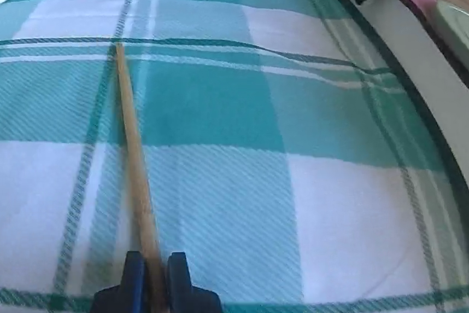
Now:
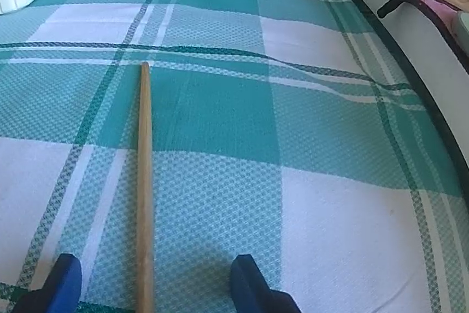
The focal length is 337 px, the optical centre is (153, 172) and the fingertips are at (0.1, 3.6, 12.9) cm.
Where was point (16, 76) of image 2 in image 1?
[9, 76]
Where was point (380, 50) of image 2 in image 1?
[358, 35]
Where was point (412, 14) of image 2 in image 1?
[390, 2]
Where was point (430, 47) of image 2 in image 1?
[409, 34]
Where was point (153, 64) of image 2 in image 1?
[150, 58]
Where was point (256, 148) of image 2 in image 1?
[261, 137]
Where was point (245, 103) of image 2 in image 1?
[244, 93]
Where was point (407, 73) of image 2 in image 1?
[386, 57]
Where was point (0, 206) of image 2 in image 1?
[19, 213]
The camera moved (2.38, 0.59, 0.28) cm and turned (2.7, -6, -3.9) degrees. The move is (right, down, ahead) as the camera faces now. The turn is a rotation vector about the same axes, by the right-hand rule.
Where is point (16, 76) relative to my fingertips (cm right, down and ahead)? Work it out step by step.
Match in image 1: (9, 76)
Lens distortion: large, but it mostly cancels out here
Without the rotation = (9, 76) rotated by (-2.7, 6, 3.9) degrees = (56, 88)
Parallax in x = 56 − 16 = 40 px
Pixels from centre = 56 − 153 = -97 px
Depth = (focal length × move right − pixels from centre × move ahead) / parallax = (337 × 2.38 − (-97) × 0.28) / 40 = (802.06 − (-27.16)) / 40 = 829.22 / 40 = 20.7 cm
Right of the camera ≈ -9.2 cm
Down from the camera ≈ -6.4 cm
From the fingertips = (right, down, depth) − fingertips = (-9.2, -6.4, 20.7) − (0.1, 3.6, 12.9) = (-9.3, -10.0, 7.8) cm
Is that point where the fingertips would close? no
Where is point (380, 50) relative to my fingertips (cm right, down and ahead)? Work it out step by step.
Match in image 1: (358, 35)
Lens distortion: too large to triangulate
Depth ≈ 22.3 cm
Right of the camera ≈ 19.2 cm
Down from the camera ≈ -10.3 cm
From the fingertips = (right, down, depth) − fingertips = (19.2, -10.3, 22.3) − (0.1, 3.6, 12.9) = (19.1, -13.9, 9.4) cm
Is that point where the fingertips would close? no
